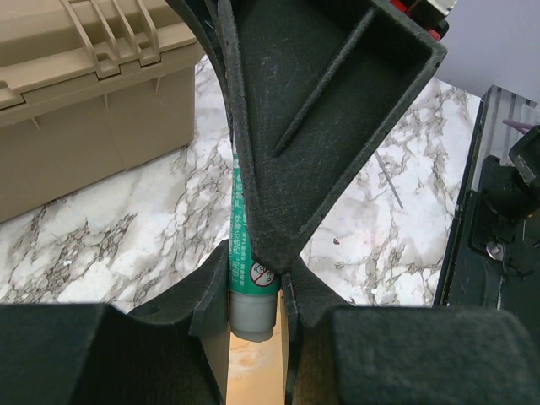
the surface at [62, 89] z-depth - 274 millimetres
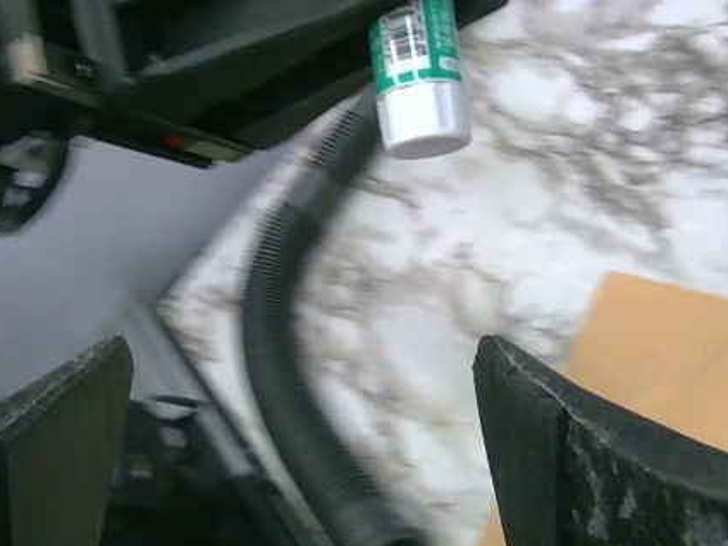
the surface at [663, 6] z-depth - 509 millimetres
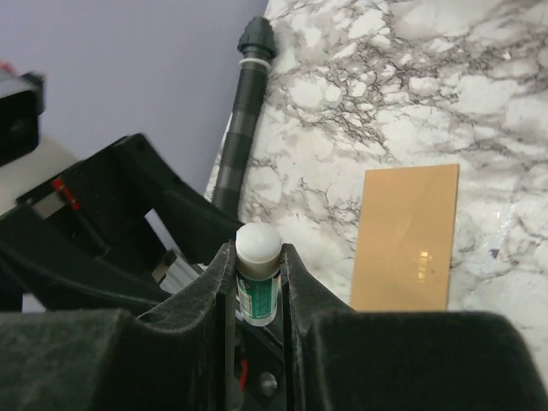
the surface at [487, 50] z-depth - 349 millimetres
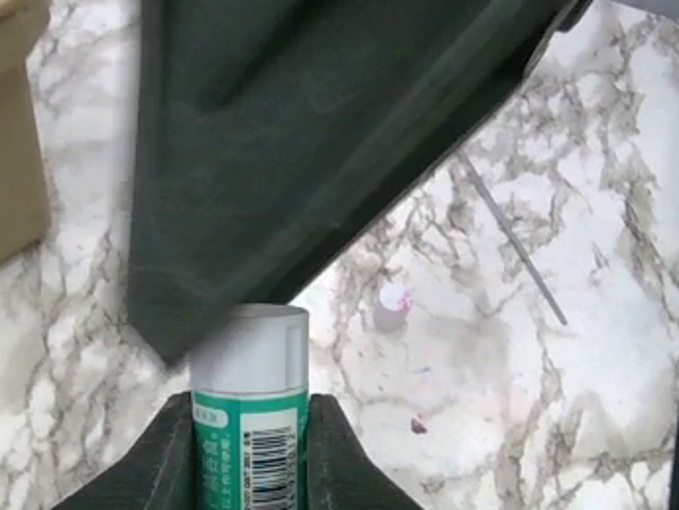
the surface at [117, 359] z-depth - 421 millimetres
